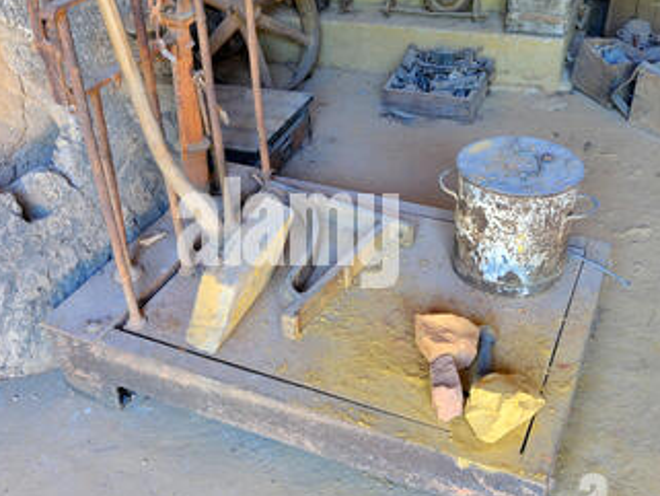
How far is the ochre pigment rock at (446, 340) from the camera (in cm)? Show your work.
Opposite edges: (414, 340), (479, 340)
Actual span ≈ 24.1 cm
Apparent span = 479 - 414 = 65 px
Focal length ≈ 730 px
Distance from the camera = focal length * actual span / apparent span = 730 * 24.1 / 65 = 270.7 cm
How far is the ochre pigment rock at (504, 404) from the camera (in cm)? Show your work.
Opposite edges: (474, 436), (539, 394)
Actual span ≈ 25.6 cm
Apparent span = sqrt((539 - 474)^2 + (436 - 394)^2) = 77 px
Distance from the camera = focal length * actual span / apparent span = 730 * 25.6 / 77 = 242.7 cm
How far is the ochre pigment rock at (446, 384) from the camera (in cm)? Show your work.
Opposite edges: (441, 356), (450, 421)
Actual span ≈ 22.4 cm
Apparent span = sqrt((450 - 441)^2 + (421 - 356)^2) = 66 px
Distance from the camera = focal length * actual span / apparent span = 730 * 22.4 / 66 = 247.8 cm
